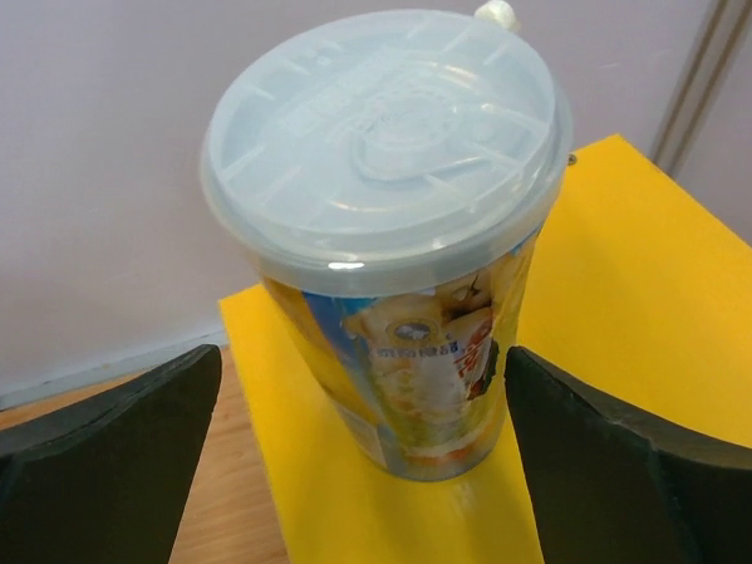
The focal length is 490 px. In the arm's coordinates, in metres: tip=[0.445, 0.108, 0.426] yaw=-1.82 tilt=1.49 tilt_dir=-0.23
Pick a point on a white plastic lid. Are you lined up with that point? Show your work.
White plastic lid: at (383, 155)
Going straight down, the gripper lands at: (360, 360)
Gap right in the image ≈ 0.020 m
Gap up in the image ≈ -0.007 m (measured in the arm's xy plane; from this camera angle, the point appears above the landing spot)
Image right, in the arm's axes = (cos(yaw), sin(yaw)) = (cos(-1.82), sin(-1.82)) = (-0.247, -0.969)
Image up, in the arm's axes = (-sin(yaw), cos(yaw)) = (0.969, -0.247)
Move = gap right × image right + gap up × image up = 0.020 × (-0.247, -0.969) + (-0.007) × (0.969, -0.247) = (-0.012, -0.018) m
Goal = tip + move = (0.445, 0.108) + (-0.012, -0.018) = (0.433, 0.090) m
Length of the move = √((-0.012)² + (-0.018)²) = 0.022 m
Lined up (within 0.02 m)? 0.022 ≥ 0.02, so no
